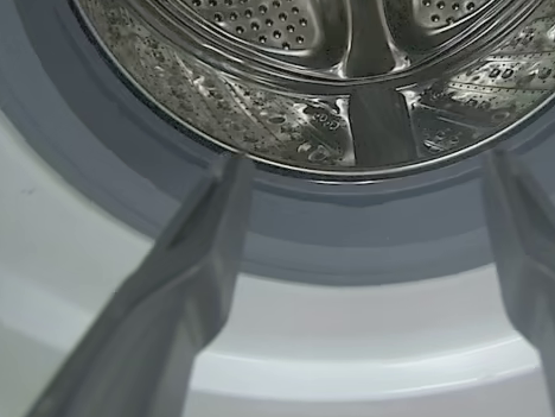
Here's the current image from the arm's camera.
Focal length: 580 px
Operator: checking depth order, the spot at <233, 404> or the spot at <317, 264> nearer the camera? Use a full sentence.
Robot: In the depth comparison of the spot at <233, 404> and the spot at <317, 264>, the closer one is the spot at <317, 264>.
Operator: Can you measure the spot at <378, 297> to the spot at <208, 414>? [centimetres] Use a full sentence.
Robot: The real-world distance between the spot at <378, 297> and the spot at <208, 414> is approximately 13.2 centimetres.
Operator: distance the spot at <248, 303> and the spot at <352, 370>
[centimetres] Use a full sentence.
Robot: In the real scene, the spot at <248, 303> and the spot at <352, 370> are separated by 8.4 centimetres, point to point.
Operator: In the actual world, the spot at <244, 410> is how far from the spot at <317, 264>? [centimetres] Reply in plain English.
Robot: Straight-line distance, the spot at <244, 410> to the spot at <317, 264>: 11.6 centimetres.
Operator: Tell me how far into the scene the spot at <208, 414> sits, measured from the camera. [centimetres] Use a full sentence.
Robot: In this image, the depth of the spot at <208, 414> is roughly 39.1 centimetres.
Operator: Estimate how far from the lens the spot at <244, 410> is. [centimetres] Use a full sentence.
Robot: The range from the camera to the spot at <244, 410> is 38.8 centimetres.
